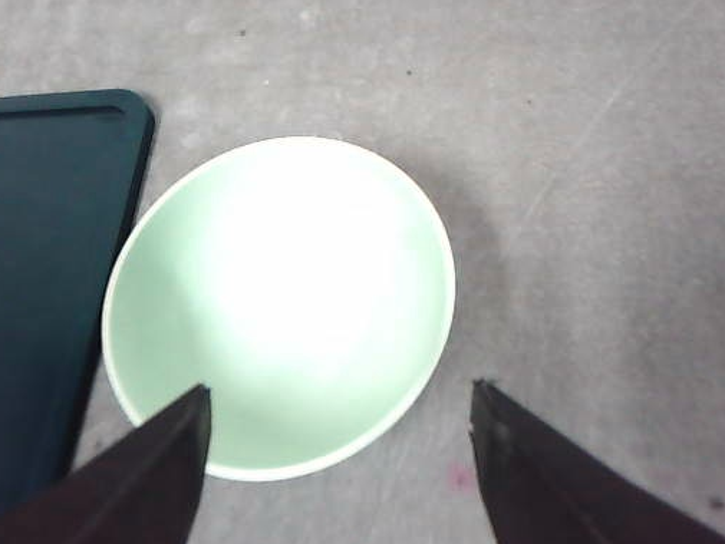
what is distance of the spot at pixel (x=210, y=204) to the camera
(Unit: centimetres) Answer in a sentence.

The estimated depth of the spot at pixel (x=210, y=204) from the camera is 28.7 cm.

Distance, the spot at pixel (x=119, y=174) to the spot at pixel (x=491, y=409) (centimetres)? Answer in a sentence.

The segment joining the spot at pixel (x=119, y=174) and the spot at pixel (x=491, y=409) has a length of 28.4 cm.

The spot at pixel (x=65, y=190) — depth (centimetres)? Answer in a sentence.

The camera is separated from the spot at pixel (x=65, y=190) by 34.8 cm.

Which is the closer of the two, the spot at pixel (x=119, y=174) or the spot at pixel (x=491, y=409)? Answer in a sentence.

Comparing the spot at pixel (x=119, y=174) with the spot at pixel (x=491, y=409), the nearer to the camera is the spot at pixel (x=491, y=409).

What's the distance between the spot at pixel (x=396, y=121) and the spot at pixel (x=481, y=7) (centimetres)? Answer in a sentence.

The 3D distance between the spot at pixel (x=396, y=121) and the spot at pixel (x=481, y=7) comes to 8.3 cm.

